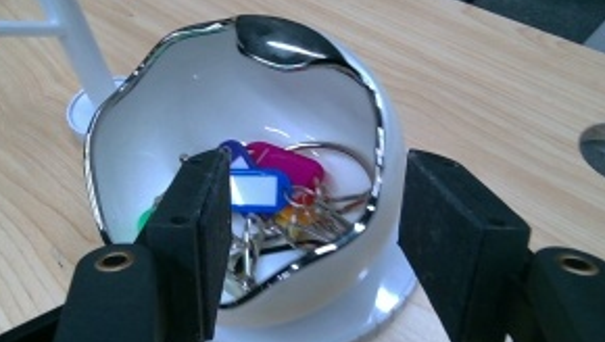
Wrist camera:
**Depth reading at the spot at (293, 161) (millimetres)?**
235 millimetres, roughly.

**What is the distance between the camera and the spot at (409, 84) (millimetres)?**
The spot at (409, 84) sits about 324 millimetres away.

**Kindly provide the distance between the spot at (357, 286) and the spot at (195, 11). [millimetres]**
I'd say 283 millimetres.

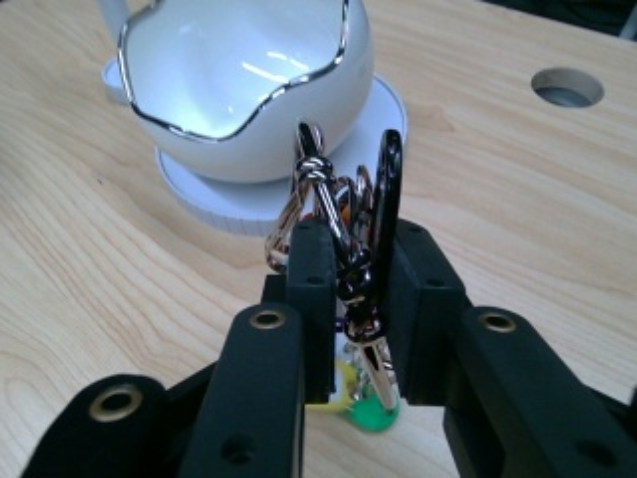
**Depth reading at the spot at (178, 198) (millimetres)?**
268 millimetres, roughly.

**What is the distance between the camera and the spot at (510, 102) (millimetres)?**
The spot at (510, 102) sits about 309 millimetres away.

**Kindly provide the distance between the spot at (178, 198) and the spot at (130, 58). [millimetres]**
I'd say 82 millimetres.

